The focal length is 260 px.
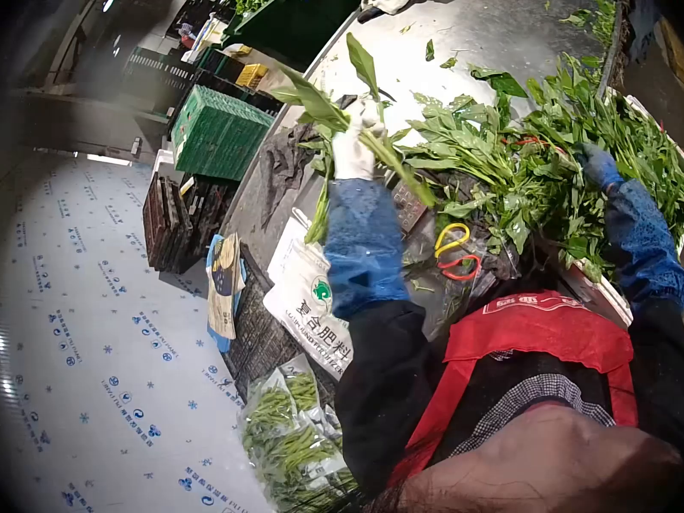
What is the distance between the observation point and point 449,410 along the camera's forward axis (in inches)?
7.89

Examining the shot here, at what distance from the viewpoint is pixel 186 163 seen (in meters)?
1.213

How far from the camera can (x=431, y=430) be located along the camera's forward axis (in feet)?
0.618

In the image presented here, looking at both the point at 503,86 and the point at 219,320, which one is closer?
the point at 503,86

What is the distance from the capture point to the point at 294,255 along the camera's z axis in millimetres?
1009

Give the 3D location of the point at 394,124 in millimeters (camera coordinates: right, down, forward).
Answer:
(169, -418, 750)

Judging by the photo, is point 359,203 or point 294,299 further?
point 294,299

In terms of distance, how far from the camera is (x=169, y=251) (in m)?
1.481

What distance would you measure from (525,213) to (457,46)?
0.631 metres

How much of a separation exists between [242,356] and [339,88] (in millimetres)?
1286

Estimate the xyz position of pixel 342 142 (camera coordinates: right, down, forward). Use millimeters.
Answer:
(1, -190, 410)

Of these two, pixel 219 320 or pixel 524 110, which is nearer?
pixel 524 110

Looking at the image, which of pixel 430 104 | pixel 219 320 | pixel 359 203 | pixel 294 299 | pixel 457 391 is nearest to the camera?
pixel 457 391

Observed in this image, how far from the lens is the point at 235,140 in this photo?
4.294 feet

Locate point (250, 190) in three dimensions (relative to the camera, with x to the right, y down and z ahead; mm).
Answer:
(-456, -332, 1233)

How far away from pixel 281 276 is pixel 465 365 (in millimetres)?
886

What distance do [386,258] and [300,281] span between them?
630 millimetres

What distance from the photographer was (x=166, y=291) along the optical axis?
5.028 feet

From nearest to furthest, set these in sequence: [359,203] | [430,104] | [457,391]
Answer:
1. [457,391]
2. [359,203]
3. [430,104]

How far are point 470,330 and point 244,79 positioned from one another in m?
3.940

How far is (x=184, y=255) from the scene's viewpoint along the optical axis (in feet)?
5.343

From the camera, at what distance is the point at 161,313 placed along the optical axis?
1.368 m

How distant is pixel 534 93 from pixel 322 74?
2.855ft
